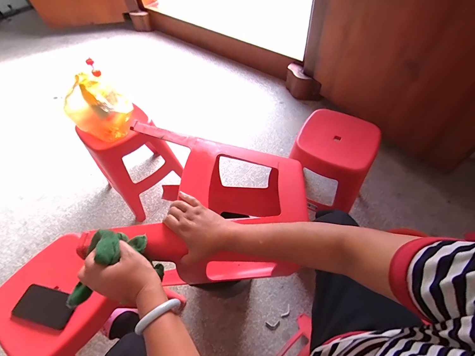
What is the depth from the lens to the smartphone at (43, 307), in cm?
62.6
